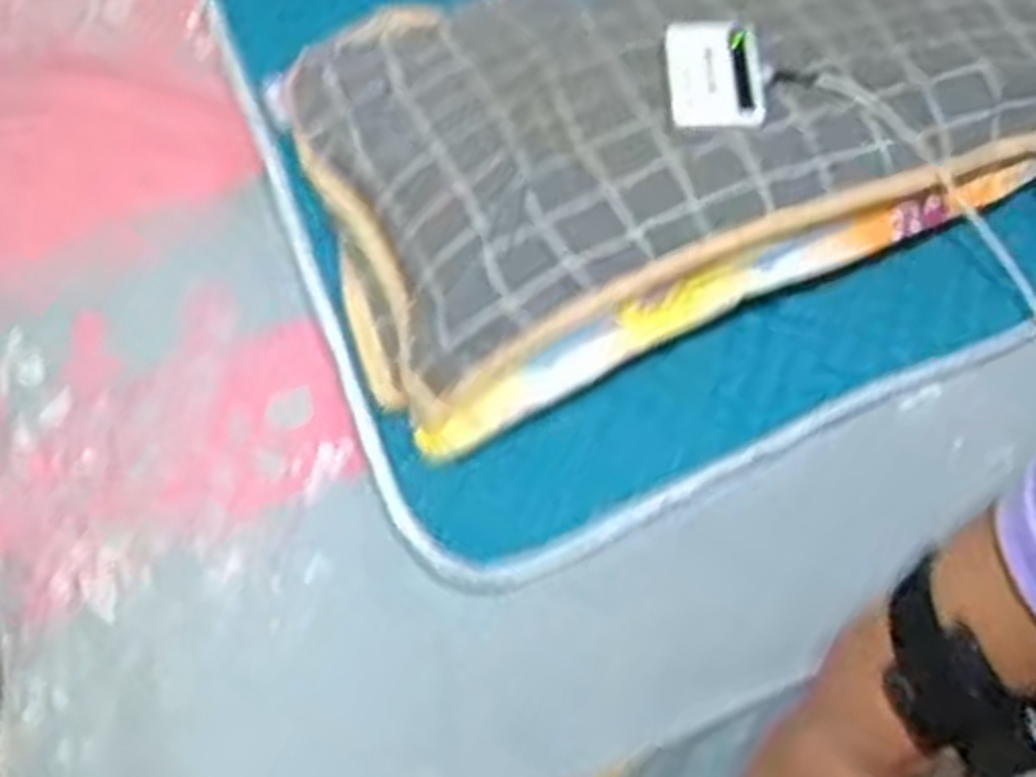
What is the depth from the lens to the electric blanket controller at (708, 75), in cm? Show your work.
Edges: (712, 21), (712, 130)
Physical size across the line of sight ≈ 7.8 cm
Apparent size = 130 - 21 = 109 px
Focal length ≈ 1430 px
Distance = focal length * physical size / apparent size = 1430 * 7.8 / 109 = 102.3 cm
